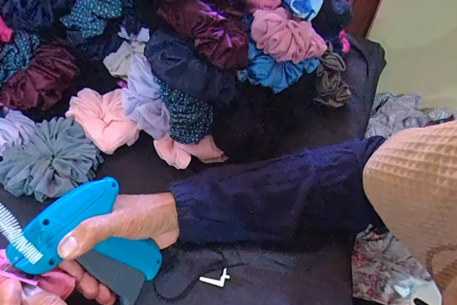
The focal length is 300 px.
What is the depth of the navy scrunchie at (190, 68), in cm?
37.0
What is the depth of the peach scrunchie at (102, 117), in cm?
43.3
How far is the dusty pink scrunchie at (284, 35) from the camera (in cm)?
37.3
